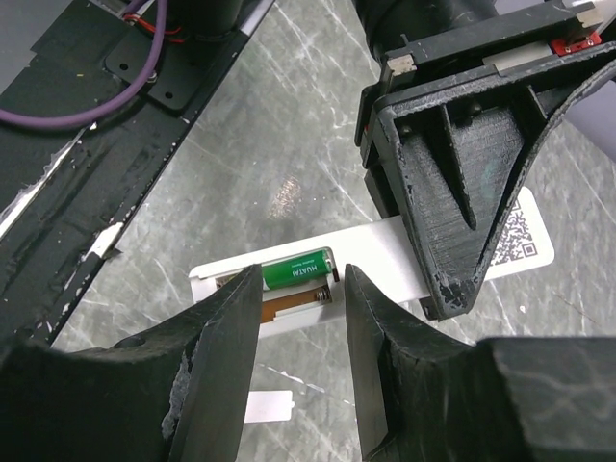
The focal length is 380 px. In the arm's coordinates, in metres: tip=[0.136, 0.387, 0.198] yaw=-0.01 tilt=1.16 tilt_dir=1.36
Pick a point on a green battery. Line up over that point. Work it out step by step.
Green battery: pixel (298, 269)
Where the gripper would land: (298, 276)
Error right in the image ≈ 0.000 m
Error up in the image ≈ 0.003 m
Image right, in the arm's axes = (cos(yaw), sin(yaw)) = (cos(-0.01), sin(-0.01)) = (1.000, -0.010)
Image up, in the arm's axes = (-sin(yaw), cos(yaw)) = (0.010, 1.000)
Move = error right × image right + error up × image up = 0.000 × (1.000, -0.010) + 0.003 × (0.010, 1.000) = (0.000, 0.003) m
New position = tip + move = (0.136, 0.387) + (0.000, 0.003) = (0.136, 0.390) m
Distance to move = √(0.000² + 0.003²) = 0.003 m
Already lined up (within 0.02 m)? 0.003 < 0.02, so yes
